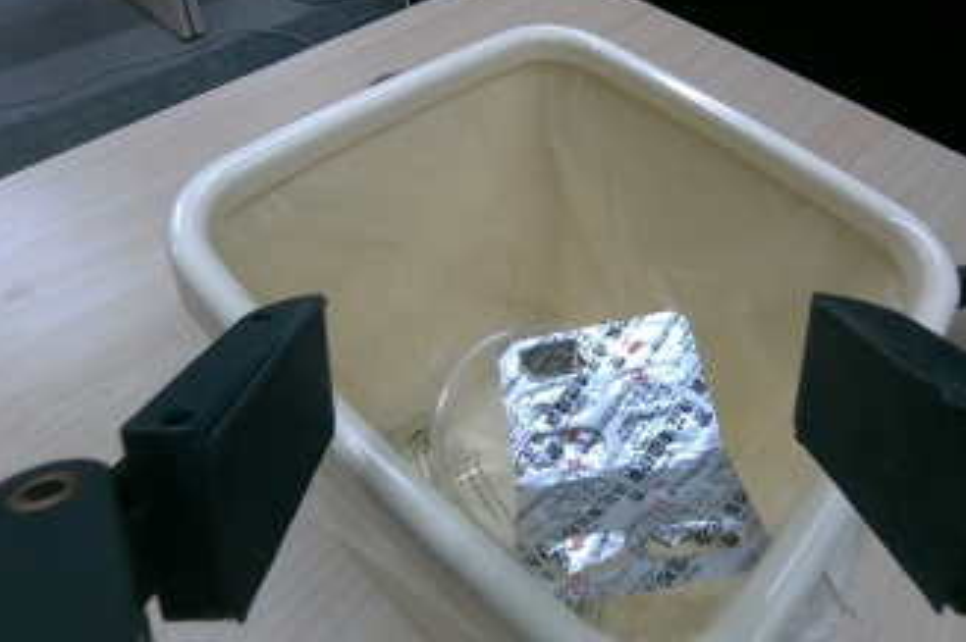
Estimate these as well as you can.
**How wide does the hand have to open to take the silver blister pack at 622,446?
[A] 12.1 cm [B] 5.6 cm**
B

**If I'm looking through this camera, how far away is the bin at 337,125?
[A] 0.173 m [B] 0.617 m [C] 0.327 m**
A

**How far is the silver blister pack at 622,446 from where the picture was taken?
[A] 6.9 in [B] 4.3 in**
A

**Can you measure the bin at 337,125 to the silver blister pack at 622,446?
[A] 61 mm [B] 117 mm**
B

